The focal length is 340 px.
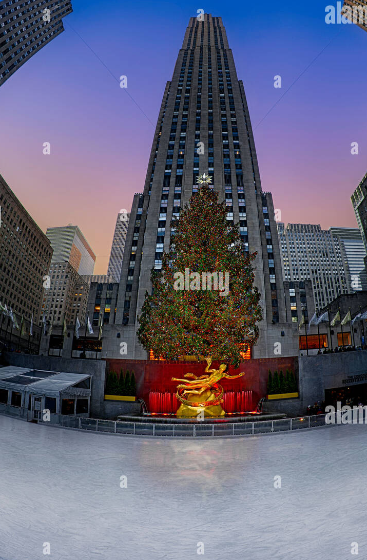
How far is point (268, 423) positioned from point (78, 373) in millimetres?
21048

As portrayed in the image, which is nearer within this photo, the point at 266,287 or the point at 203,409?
the point at 203,409

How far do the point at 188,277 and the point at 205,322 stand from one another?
3.83 meters

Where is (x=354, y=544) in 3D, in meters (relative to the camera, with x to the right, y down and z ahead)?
(3.35, 5.19, 6.12)

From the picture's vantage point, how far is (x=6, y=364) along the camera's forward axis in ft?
132

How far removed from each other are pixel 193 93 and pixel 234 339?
243 feet

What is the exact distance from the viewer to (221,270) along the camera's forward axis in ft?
87.2

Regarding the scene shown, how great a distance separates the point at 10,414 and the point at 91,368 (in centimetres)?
998

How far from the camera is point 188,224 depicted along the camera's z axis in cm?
2822

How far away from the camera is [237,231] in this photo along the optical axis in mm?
28922

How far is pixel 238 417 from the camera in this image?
82.0ft

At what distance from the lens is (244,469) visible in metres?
11.6

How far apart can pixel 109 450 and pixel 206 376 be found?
1290 centimetres

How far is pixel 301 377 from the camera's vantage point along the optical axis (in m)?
32.2

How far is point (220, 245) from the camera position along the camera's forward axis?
27.3 metres

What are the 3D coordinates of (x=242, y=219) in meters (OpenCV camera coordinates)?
(10.94, -10.99, 62.99)

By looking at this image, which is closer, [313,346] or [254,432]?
[254,432]

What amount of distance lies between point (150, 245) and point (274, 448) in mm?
50564

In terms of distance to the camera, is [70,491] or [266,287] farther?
[266,287]

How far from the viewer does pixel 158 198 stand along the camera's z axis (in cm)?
6597

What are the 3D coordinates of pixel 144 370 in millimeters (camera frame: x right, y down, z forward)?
(-3888, 9092, 33869)

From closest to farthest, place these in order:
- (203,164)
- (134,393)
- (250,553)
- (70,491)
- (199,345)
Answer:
(250,553) → (70,491) → (199,345) → (134,393) → (203,164)

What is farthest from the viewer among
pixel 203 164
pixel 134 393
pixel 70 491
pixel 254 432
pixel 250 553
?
pixel 203 164
